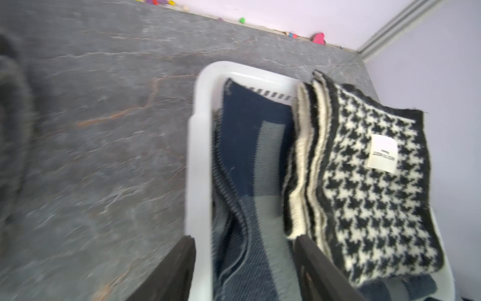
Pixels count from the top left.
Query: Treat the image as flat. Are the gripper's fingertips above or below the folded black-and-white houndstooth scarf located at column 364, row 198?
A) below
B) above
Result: A
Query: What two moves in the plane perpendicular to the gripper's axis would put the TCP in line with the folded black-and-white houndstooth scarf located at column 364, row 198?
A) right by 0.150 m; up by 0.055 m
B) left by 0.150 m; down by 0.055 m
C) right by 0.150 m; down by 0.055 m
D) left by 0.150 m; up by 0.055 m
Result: C
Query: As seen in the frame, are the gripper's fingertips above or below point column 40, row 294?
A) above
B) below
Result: A
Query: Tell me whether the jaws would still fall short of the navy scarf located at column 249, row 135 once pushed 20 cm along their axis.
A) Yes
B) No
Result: B
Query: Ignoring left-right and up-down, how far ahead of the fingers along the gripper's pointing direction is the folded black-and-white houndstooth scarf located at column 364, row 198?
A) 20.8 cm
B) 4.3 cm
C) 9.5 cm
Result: C
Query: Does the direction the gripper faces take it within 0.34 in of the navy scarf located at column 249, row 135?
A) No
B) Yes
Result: A
